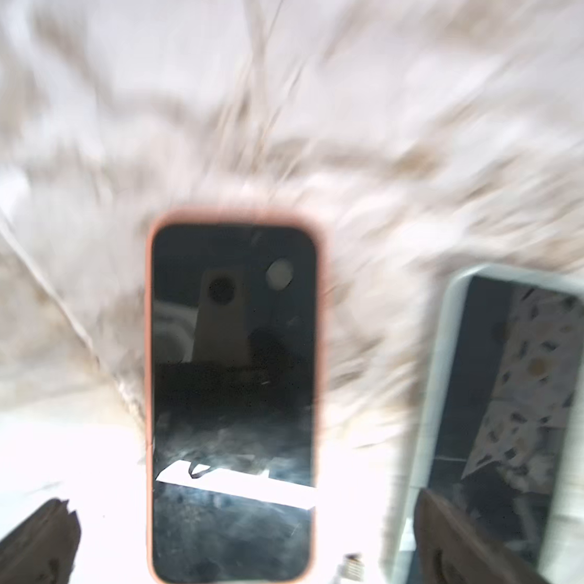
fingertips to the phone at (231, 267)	8.3 centimetres.
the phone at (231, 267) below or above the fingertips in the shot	Above.
